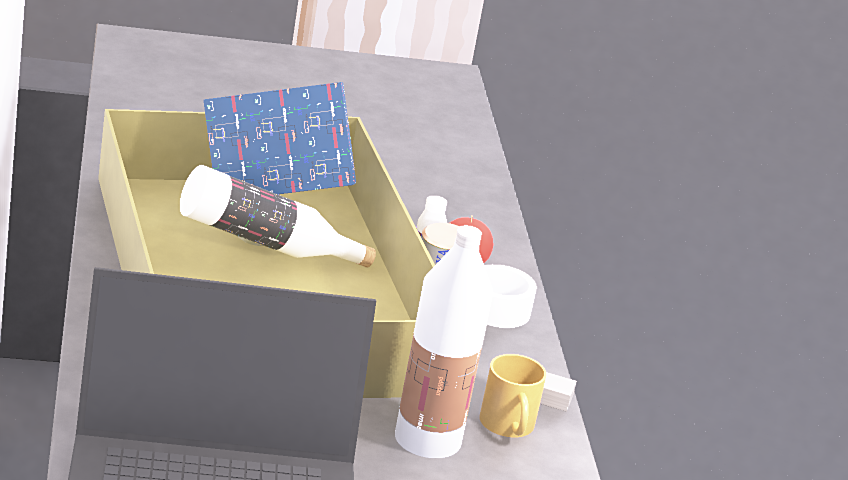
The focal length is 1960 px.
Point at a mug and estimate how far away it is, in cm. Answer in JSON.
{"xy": [512, 395], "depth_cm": 256.4}
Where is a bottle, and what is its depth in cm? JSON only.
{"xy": [265, 218], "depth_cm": 278.9}
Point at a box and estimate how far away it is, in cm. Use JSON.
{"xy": [283, 138], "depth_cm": 288.9}
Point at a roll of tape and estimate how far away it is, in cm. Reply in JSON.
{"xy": [510, 296], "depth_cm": 282.4}
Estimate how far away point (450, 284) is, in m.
2.414
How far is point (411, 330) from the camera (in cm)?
258.3
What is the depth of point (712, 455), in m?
4.341
